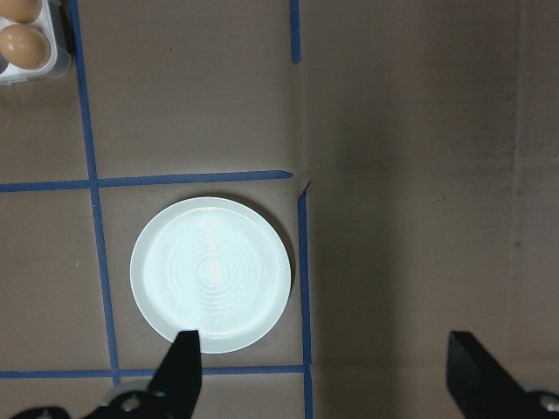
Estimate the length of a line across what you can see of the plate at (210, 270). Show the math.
Actual size ≈ 18.4 cm
Edge pixels: (134, 248), (287, 299)
Size in pixels = √((287 - 134)² + (299 - 248)²) = 161 px
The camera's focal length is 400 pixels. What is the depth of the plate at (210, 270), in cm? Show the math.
Depth = focal length × actual size / size in pixels = 400 × 18.4 / 161 = 45.7 cm
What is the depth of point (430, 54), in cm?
42.6
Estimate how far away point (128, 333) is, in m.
0.490
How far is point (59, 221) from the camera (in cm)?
47.2
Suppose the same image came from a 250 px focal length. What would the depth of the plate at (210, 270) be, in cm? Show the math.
Depth = focal length × actual size / size in pixels = 250 × 18.4 / 161 = 28.6 cm
